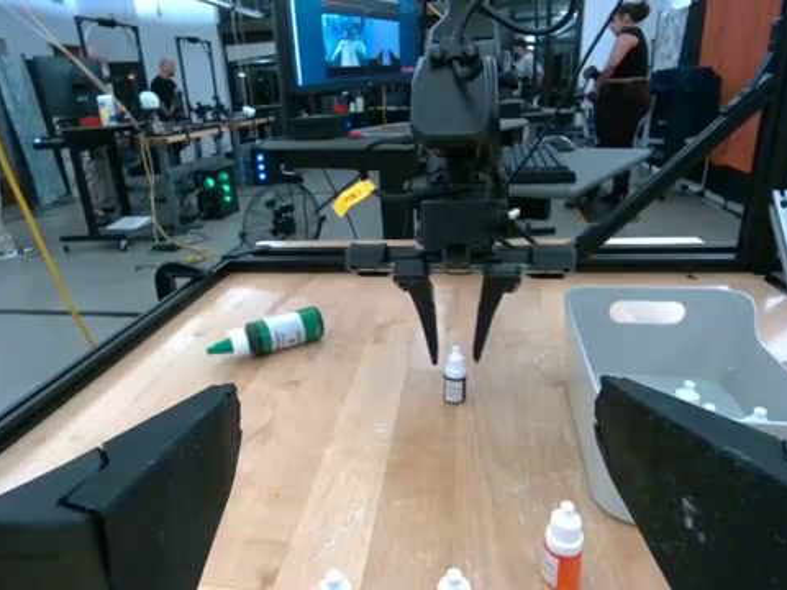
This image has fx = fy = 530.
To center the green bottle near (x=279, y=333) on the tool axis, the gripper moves 9.9 centimeters left and 16.1 centimeters down.
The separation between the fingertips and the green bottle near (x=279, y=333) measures 44.2 centimeters.
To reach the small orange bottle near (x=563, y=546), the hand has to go right.
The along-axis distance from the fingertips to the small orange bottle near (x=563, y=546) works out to 10.6 centimeters.
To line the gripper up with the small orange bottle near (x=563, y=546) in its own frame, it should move 8.7 centimeters right and 14.7 centimeters down.
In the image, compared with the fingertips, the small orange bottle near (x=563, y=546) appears lower.
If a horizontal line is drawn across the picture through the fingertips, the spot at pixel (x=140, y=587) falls below it.
